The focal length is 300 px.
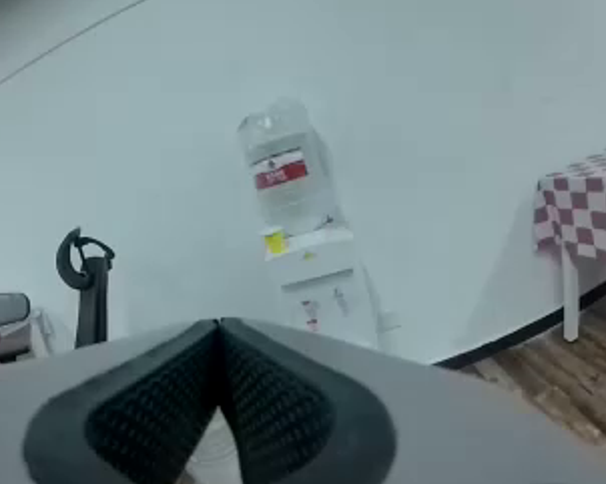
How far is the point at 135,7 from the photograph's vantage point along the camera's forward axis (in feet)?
3.344

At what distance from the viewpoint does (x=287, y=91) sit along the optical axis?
1.152 meters

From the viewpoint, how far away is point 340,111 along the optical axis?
117.8 cm

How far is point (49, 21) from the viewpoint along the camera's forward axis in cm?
98.6

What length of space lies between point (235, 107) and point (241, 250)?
60.9 cm

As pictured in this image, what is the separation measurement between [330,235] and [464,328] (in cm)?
84.3

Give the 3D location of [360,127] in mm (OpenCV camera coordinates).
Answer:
(246, -452, 1194)

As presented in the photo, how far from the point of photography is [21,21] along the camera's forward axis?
3.156ft

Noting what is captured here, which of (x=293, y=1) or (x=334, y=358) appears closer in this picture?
(x=334, y=358)

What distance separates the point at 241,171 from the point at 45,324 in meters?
1.405

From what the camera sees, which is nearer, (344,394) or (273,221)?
(344,394)

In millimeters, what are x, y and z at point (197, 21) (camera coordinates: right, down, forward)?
(-436, -980, 1061)

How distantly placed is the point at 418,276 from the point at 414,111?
678 millimetres

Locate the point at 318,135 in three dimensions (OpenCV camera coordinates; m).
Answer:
(0.072, -0.424, 1.195)

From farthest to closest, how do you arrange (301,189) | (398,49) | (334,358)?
(398,49), (301,189), (334,358)

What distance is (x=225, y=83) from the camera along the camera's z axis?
44.58 inches

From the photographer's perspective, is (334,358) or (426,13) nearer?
(334,358)

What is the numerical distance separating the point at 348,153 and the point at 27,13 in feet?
6.593

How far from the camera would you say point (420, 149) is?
1218 millimetres

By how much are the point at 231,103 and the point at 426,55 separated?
0.868 m

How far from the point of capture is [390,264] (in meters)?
1.310

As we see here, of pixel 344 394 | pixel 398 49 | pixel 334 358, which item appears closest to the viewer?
pixel 344 394

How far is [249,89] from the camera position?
1.143 m
